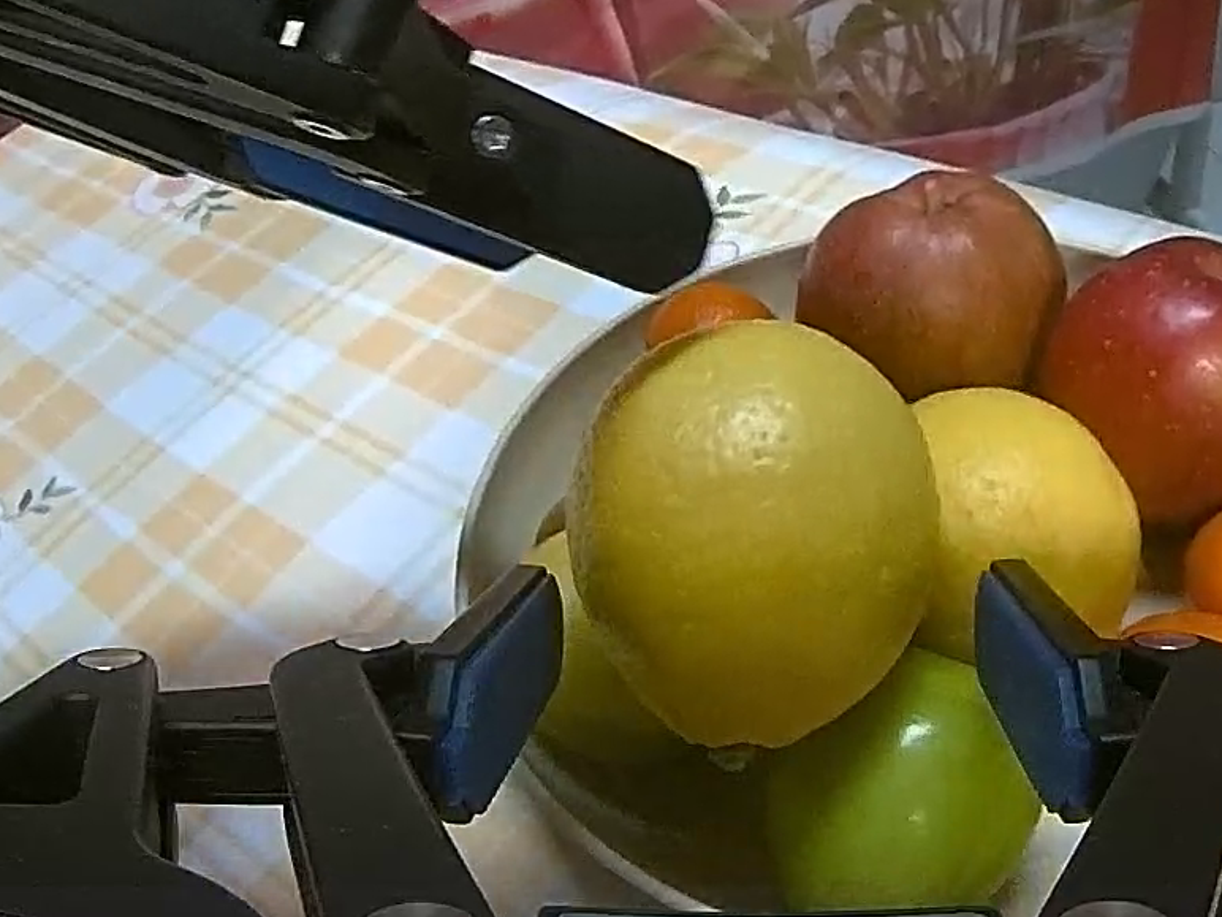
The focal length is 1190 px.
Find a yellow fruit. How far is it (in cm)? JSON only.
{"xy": [757, 491], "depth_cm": 13.5}
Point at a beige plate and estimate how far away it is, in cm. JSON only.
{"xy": [713, 870], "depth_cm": 18.5}
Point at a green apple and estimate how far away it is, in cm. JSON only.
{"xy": [906, 806], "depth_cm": 16.9}
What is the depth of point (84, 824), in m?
0.061
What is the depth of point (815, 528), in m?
0.135
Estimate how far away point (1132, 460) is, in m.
0.223
